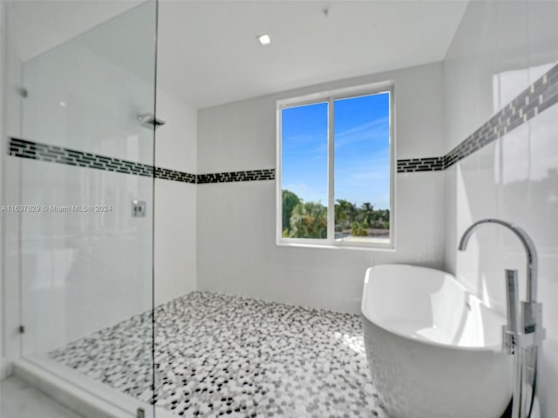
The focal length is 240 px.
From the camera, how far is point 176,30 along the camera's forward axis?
1988 millimetres

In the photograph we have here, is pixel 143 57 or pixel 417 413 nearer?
pixel 417 413

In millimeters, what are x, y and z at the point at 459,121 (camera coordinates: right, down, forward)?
(1492, -726, 1986)

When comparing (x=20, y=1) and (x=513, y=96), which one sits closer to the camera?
(x=513, y=96)

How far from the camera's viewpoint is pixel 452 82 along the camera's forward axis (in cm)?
212

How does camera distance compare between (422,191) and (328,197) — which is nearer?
(422,191)

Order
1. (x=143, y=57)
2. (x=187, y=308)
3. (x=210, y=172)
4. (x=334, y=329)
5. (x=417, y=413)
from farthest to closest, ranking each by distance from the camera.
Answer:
(x=210, y=172), (x=187, y=308), (x=334, y=329), (x=143, y=57), (x=417, y=413)

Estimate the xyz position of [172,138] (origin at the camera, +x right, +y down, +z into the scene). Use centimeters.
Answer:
(-137, -91, 307)

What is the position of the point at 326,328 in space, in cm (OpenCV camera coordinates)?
(45, 115, 229)

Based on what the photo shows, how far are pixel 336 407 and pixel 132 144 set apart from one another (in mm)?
2377

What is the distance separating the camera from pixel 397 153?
99.3 inches

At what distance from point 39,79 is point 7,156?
562mm

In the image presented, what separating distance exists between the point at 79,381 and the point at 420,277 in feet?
8.49

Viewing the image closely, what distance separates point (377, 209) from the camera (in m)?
2.68

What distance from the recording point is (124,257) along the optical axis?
1.88m

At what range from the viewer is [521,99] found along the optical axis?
1146 millimetres

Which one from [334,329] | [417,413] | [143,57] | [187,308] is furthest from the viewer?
[187,308]

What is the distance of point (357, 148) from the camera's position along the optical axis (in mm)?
2768

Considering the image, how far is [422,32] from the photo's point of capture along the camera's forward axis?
1993 mm

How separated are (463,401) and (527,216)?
842mm

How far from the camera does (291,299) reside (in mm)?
2881

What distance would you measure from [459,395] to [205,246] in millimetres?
3001

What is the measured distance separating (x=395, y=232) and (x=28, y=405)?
2977 millimetres
